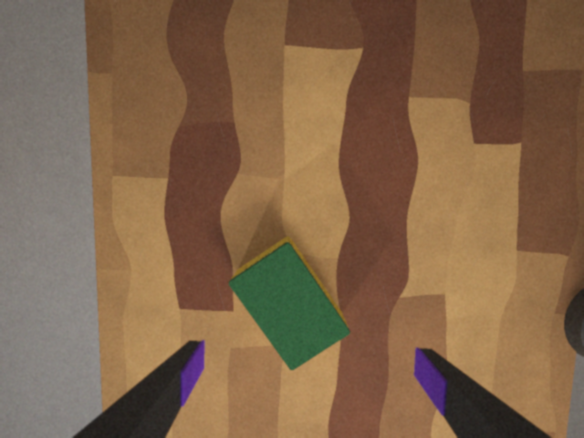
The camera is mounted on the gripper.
sideways and vertical correction to aim the gripper at pixel <420, 157>, in inches? Count right and up as positive.

5, 5

sideways and vertical correction to aim the gripper at pixel <550, 26>, in inches? Positive means right and up.

9, 10

sideways and vertical correction to aim the gripper at pixel <555, 225>, in inches? Count right and up as positive.

10, 2

Tell me whether the sponge sits left of the fingers. Yes or no?

Yes.

how much further forward from fingertips to the sponge
Give it in inches.

4

